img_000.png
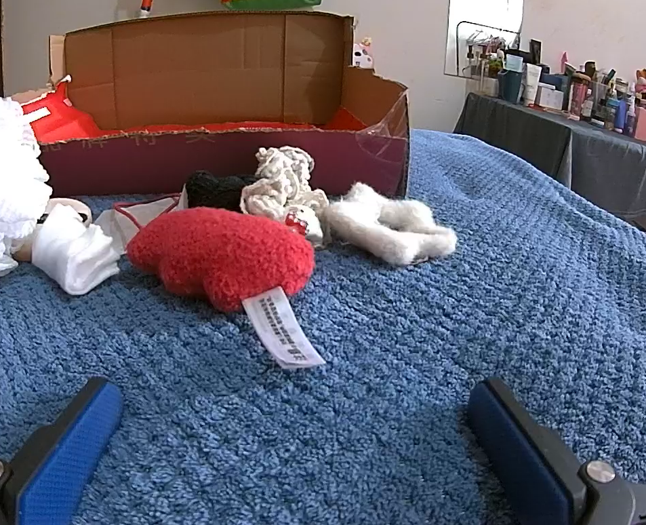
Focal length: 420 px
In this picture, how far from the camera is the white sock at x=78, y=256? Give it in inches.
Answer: 5.5 inches
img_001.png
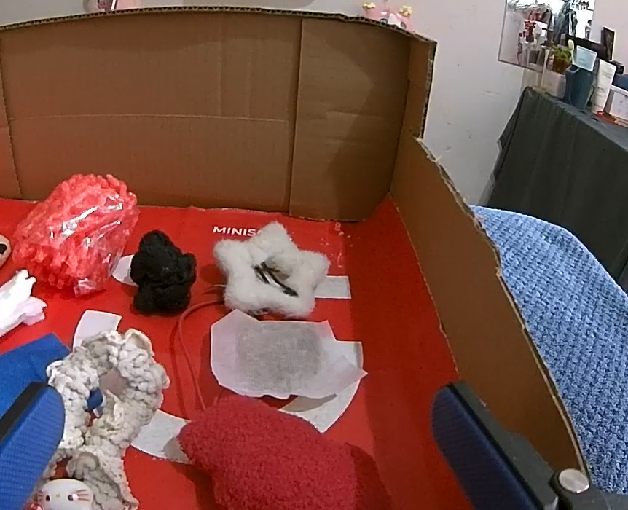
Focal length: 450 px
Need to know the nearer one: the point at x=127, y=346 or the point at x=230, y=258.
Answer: the point at x=127, y=346
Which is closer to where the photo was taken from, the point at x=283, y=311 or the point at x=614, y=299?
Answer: the point at x=283, y=311
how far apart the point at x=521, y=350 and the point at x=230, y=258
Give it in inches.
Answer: 6.1 inches
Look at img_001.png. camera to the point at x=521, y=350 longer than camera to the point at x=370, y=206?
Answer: no
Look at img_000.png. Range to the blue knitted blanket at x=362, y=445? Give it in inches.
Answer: 3.7 inches
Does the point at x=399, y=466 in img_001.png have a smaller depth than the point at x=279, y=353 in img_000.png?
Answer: no
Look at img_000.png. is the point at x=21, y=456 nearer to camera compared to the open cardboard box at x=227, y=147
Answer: yes
